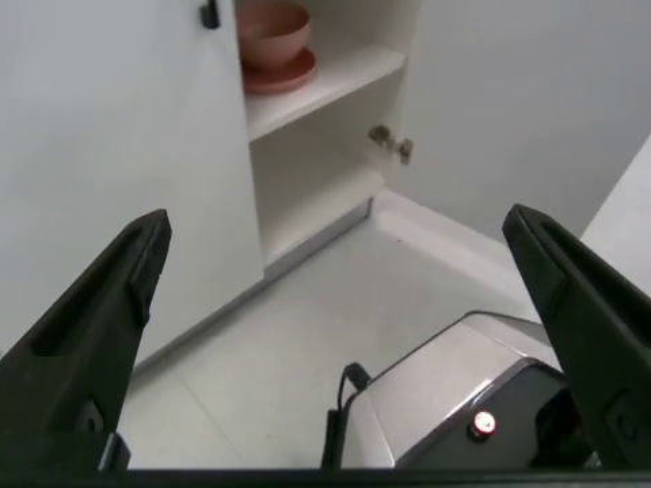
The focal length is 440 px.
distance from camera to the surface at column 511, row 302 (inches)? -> 37.6
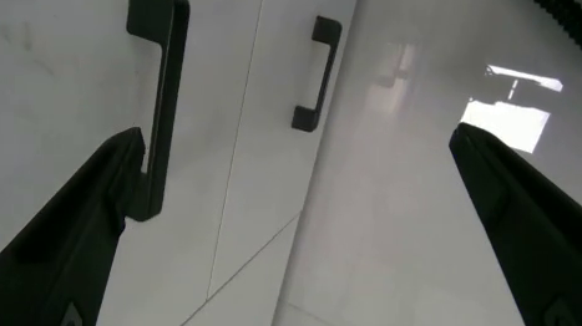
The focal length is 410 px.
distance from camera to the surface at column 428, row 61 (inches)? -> 20.3
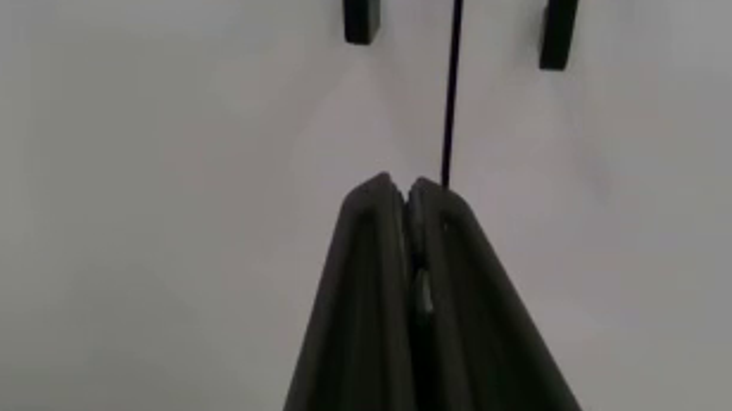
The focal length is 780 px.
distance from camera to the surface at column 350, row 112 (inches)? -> 13.9
